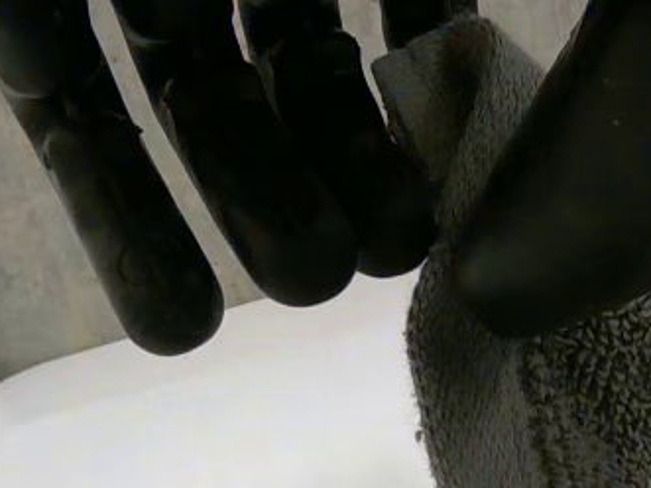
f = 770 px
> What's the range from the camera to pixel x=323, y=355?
About 494 millimeters.
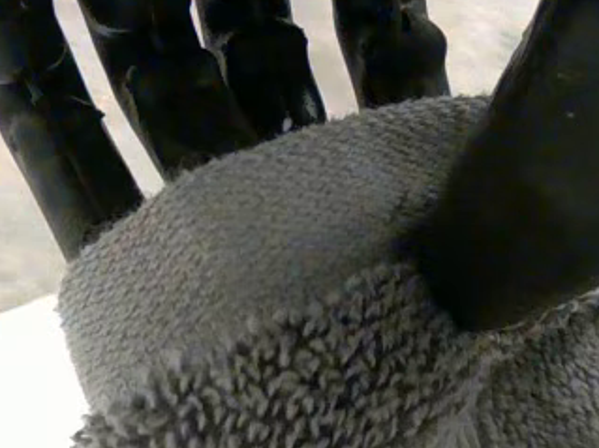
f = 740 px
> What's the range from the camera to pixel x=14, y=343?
About 532 millimeters.
